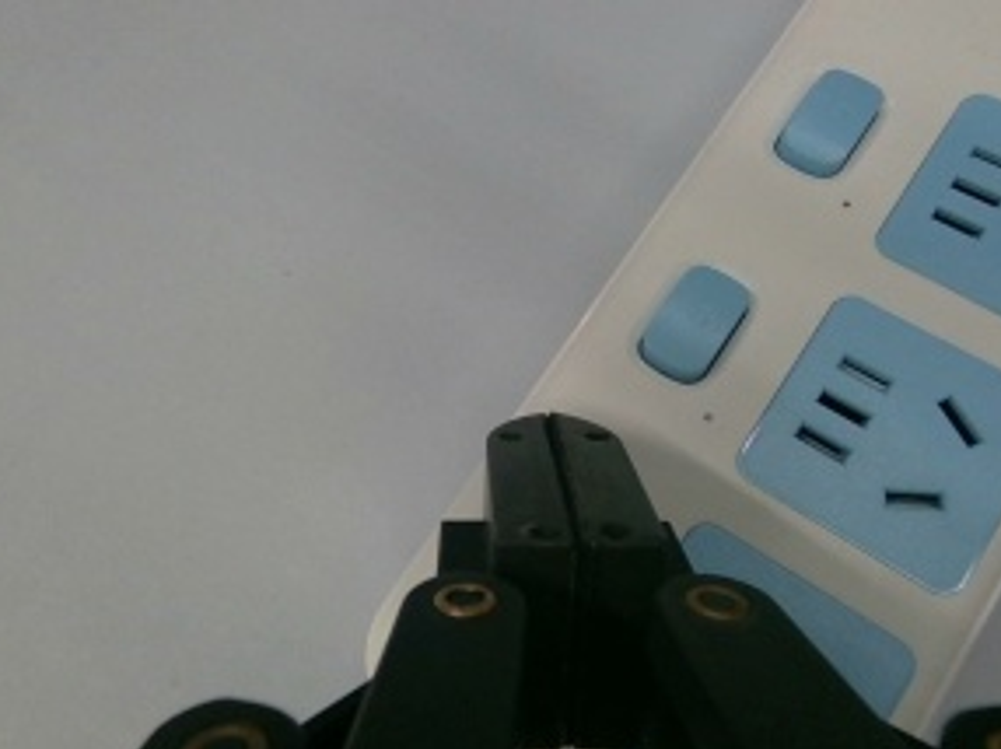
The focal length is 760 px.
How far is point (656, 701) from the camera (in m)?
0.071
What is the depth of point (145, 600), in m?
0.146
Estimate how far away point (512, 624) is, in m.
0.067
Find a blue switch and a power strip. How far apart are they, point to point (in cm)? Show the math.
Blue switch: pixel (820, 134), depth ≈ 12.1 cm
Power strip: pixel (848, 351), depth ≈ 11.2 cm
Offset across the image ≈ 3.5 cm
Depth offset = 12.1 - 11.2 = 0.9 cm
Distance = √(offset across the image² + depth offset²) = √(3.5² + 0.9²) = 3.6 cm
